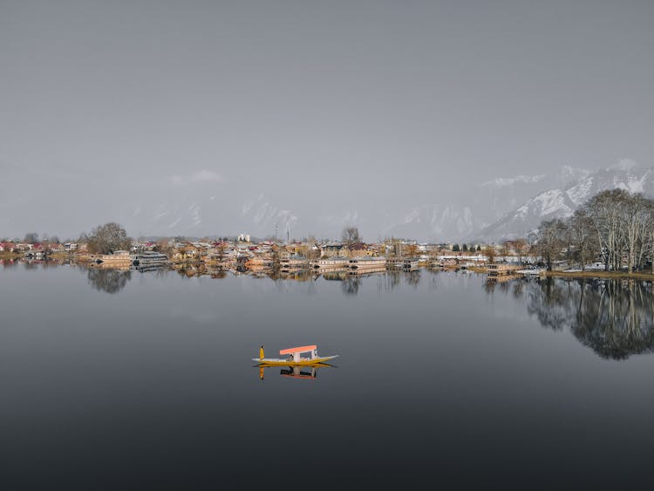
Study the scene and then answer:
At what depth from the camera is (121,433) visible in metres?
19.0

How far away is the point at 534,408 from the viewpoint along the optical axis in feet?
72.4

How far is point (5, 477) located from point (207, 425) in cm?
743

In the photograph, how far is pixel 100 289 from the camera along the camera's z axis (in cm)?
7481

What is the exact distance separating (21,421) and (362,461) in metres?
16.0

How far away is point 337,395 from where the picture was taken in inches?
937

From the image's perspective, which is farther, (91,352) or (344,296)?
(344,296)

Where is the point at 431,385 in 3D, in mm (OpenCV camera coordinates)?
(6211, 8315, 25609)

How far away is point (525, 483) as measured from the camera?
15203 millimetres

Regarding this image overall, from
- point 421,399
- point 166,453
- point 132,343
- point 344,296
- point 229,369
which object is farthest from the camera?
point 344,296

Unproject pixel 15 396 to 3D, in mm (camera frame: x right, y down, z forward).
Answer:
(-17004, 8229, 23438)

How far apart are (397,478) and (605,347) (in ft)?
91.1

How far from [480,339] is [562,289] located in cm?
4263

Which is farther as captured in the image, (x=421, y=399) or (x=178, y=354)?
(x=178, y=354)

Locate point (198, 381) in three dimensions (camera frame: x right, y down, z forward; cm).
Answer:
(-778, 823, 2598)

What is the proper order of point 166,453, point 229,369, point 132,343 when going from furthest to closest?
point 132,343, point 229,369, point 166,453

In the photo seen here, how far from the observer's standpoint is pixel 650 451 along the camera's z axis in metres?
17.6

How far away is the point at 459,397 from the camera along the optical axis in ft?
77.4

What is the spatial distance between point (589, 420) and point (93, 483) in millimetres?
21433

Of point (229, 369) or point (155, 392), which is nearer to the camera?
point (155, 392)

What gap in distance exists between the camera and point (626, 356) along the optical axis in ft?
105

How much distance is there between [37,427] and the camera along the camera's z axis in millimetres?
19500

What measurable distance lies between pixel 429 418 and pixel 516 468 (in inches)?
197
